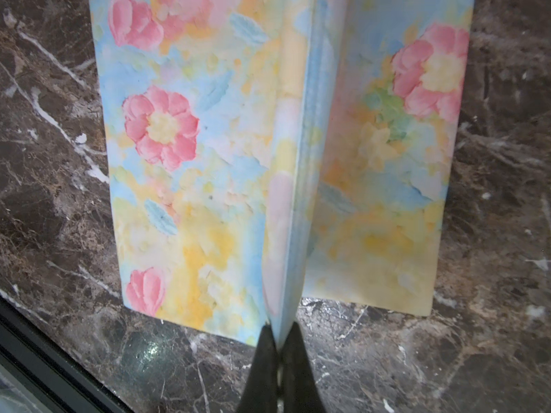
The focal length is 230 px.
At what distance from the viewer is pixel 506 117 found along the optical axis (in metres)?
0.12

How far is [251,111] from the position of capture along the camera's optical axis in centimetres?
13.0

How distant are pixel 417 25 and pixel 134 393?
329 mm

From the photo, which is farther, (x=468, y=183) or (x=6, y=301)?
(x=6, y=301)

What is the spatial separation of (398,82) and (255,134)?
82 mm

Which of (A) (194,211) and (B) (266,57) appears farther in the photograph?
(A) (194,211)

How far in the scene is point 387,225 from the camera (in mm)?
140

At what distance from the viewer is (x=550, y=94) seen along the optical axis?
12.0 cm

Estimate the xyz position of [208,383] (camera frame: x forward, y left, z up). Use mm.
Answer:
(189, 54, -133)

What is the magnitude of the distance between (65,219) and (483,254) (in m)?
0.32

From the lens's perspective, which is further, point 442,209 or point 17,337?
point 17,337

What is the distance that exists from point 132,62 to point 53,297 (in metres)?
0.22

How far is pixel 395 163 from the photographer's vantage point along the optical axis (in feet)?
0.43

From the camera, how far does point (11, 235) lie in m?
0.23

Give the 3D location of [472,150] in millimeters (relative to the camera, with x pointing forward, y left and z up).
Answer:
(130, -114, 30)

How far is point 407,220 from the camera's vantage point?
139 mm

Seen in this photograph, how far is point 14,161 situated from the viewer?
0.22m

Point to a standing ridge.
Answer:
[291,179]
